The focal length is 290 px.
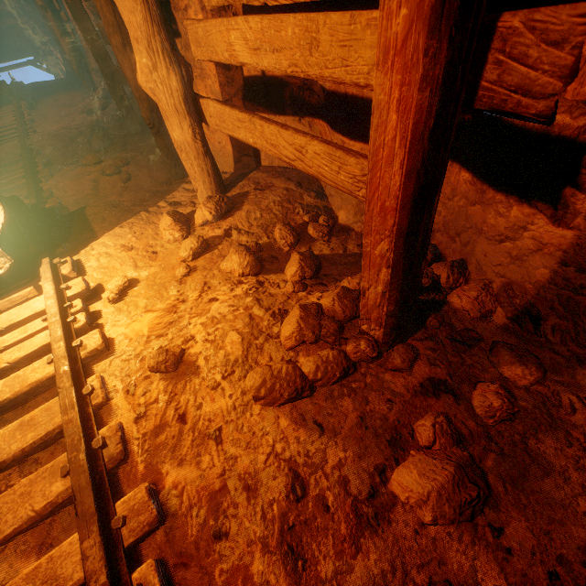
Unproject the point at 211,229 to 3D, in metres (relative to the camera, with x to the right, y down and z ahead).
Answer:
(-0.85, -0.66, 3.04)

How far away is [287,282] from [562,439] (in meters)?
1.86

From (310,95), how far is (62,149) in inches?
211

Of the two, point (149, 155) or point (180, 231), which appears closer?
point (180, 231)

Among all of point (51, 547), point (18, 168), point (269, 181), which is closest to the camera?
point (51, 547)

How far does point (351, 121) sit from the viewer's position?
7.26ft

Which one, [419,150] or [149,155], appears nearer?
[419,150]

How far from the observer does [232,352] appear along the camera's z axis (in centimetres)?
189

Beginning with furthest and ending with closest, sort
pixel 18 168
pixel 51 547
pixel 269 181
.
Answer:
pixel 18 168 → pixel 269 181 → pixel 51 547

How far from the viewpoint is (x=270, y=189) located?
3.23 m

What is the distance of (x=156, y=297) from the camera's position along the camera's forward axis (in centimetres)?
261

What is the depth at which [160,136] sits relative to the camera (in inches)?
145

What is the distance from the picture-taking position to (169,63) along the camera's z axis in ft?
8.11

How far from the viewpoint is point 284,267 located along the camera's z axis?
260cm

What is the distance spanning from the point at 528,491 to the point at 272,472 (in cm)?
119

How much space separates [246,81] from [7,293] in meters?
3.04

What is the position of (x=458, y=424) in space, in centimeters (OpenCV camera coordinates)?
(86, 68, 152)

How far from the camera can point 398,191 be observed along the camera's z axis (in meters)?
1.08

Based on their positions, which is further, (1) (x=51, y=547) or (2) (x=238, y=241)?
(2) (x=238, y=241)

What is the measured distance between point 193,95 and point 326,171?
1.87 meters

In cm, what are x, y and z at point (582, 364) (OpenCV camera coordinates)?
(146, 36, 147)

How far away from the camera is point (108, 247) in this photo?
10.2 feet

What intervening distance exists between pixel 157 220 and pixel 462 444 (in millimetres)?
3536
